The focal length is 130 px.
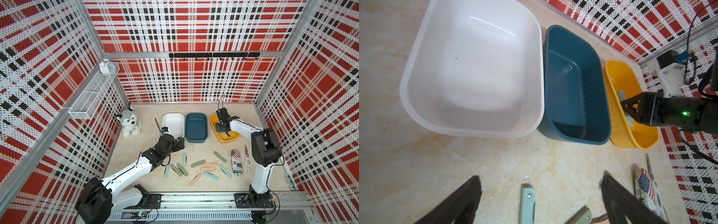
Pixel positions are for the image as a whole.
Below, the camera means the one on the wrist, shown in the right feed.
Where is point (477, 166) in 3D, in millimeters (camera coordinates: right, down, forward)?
(-94, 78, 188)

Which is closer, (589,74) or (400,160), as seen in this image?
(400,160)

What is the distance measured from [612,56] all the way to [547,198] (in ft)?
1.81

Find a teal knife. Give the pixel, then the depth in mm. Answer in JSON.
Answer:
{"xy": [527, 203], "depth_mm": 198}

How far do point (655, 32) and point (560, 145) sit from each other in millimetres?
677

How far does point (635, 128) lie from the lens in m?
0.38

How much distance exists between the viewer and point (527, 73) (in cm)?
26.8

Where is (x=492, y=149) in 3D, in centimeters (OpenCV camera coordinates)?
(-7.8, 5.9, 20.5)

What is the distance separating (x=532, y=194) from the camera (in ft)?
0.68

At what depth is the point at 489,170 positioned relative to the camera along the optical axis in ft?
0.64

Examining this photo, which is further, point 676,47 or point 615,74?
point 676,47

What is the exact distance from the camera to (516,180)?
20.9 centimetres

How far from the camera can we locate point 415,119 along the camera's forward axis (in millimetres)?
120

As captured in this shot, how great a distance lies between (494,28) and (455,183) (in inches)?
10.79

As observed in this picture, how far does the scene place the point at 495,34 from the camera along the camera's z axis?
26.7 cm

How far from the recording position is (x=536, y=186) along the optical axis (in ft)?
0.73

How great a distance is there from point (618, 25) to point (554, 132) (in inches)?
23.30
